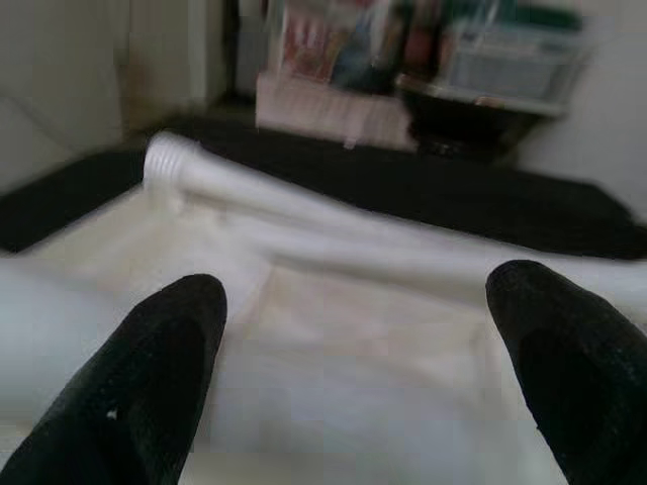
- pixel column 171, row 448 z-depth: 7.1 cm.
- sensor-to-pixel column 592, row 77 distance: 84.9 cm.
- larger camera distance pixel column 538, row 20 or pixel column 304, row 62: Pixel column 304, row 62.
